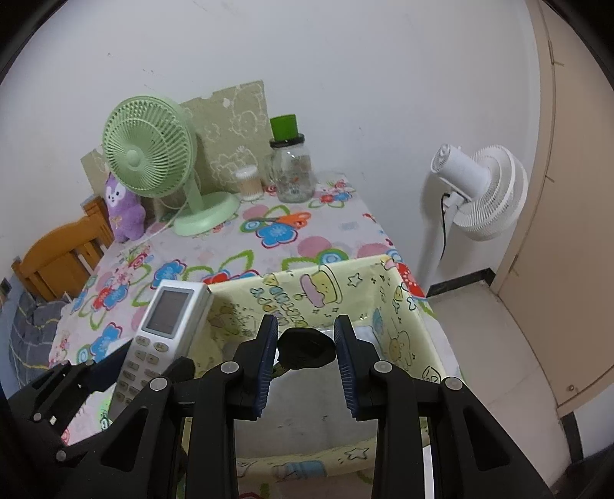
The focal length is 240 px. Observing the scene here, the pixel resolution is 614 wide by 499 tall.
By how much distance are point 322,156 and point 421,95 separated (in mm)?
349

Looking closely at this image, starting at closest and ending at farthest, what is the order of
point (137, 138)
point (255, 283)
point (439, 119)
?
point (255, 283) → point (137, 138) → point (439, 119)

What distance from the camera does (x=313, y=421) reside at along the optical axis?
7.07 inches

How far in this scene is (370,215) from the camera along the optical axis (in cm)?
42.5

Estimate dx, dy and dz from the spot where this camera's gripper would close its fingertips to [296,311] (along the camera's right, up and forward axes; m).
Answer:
(-0.010, -0.010, 0.092)

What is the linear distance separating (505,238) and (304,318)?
47.13 inches

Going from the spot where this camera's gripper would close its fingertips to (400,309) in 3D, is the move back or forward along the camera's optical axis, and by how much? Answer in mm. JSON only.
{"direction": "forward", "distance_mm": 37}

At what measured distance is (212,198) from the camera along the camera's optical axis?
0.536 metres

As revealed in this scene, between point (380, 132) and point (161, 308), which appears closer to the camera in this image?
point (161, 308)

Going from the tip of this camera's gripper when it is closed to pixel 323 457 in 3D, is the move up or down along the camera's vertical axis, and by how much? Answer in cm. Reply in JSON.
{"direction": "down", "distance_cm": 6.7}

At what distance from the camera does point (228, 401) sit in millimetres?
64

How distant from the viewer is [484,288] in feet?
3.510

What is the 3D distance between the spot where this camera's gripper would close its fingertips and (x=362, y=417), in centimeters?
6.8

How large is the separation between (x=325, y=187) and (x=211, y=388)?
527 millimetres

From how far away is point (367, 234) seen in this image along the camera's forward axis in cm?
38.3

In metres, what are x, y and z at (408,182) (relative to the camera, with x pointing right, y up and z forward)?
(0.318, 0.250, 0.654)

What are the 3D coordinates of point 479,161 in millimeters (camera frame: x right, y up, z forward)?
(474, 278, 473)

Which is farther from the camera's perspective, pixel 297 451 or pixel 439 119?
pixel 439 119

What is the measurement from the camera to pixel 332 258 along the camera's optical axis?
1.148 ft

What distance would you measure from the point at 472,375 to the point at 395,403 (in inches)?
43.11

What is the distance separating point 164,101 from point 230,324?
0.357 meters

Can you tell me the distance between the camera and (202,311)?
15.2cm

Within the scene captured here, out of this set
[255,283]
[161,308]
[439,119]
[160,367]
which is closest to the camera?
[160,367]

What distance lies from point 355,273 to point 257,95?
0.505 m

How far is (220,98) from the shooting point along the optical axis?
43.8cm

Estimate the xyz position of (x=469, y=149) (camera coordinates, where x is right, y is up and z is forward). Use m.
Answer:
(0.548, 0.380, 0.582)

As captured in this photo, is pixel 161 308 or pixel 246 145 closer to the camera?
pixel 161 308
